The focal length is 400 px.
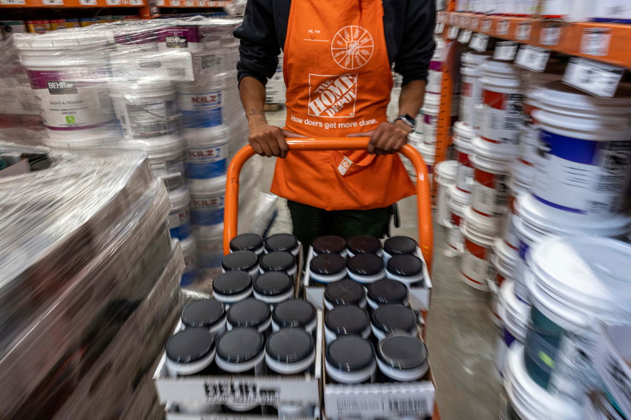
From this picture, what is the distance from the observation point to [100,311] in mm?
759

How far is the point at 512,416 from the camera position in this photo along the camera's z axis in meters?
0.93

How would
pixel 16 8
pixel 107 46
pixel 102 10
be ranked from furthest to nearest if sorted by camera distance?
pixel 102 10, pixel 16 8, pixel 107 46

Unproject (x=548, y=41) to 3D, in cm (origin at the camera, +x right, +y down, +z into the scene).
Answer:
(56, -40, 96)

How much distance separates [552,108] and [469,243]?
4.13 ft

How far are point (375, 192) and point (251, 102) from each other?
0.54m

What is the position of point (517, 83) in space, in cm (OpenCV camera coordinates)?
(78, -49, 155)

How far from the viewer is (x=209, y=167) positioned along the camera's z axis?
1.97 m

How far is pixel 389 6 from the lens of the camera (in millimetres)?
1224

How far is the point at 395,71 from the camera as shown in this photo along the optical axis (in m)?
1.41

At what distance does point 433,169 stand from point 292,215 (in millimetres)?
1822

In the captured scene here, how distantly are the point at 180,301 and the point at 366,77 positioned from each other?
0.90 metres

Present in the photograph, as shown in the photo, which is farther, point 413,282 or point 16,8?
point 16,8

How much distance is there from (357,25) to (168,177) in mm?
1062

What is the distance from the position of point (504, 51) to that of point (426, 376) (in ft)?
4.03

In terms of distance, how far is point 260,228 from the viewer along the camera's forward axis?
94.5 inches

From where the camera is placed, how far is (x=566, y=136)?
0.91m

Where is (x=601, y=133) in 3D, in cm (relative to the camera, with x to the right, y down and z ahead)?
(61, -16, 86)

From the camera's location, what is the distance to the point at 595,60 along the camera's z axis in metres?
0.77

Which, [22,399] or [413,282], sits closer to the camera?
[22,399]

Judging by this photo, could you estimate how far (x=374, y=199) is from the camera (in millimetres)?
1386

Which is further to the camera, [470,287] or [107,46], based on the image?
[470,287]

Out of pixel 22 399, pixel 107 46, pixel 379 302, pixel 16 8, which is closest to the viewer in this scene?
pixel 22 399
